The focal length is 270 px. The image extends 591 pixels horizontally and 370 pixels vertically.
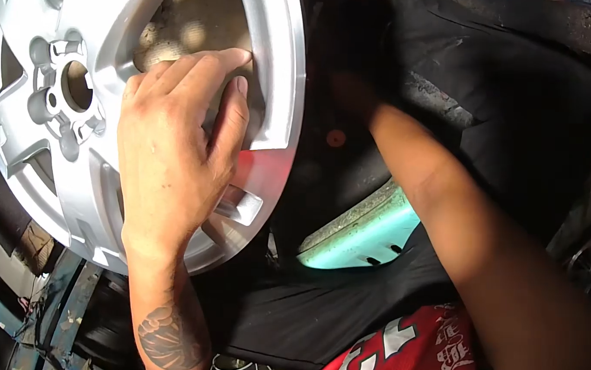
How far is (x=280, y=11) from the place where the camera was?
130 millimetres

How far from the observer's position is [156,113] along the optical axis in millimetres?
129

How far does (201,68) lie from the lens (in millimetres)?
142

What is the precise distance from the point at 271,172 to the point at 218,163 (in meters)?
0.045

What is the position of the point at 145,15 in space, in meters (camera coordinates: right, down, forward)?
(-0.115, -0.124, 0.145)

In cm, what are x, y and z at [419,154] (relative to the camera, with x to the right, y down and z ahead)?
(14.6, -3.5, 28.9)

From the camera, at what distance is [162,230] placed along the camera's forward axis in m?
0.154

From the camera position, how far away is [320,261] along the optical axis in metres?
0.428

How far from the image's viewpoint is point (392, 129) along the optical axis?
1.124 feet

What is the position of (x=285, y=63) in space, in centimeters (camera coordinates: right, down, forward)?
(-0.6, -7.3, 14.9)

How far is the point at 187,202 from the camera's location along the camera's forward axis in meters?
0.156

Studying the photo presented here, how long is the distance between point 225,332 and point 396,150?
33.0cm

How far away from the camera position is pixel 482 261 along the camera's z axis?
17.3 cm

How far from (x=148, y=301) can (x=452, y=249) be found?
0.863 feet

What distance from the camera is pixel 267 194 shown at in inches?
8.08

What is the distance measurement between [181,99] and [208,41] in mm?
251

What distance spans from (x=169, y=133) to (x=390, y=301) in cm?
37.3
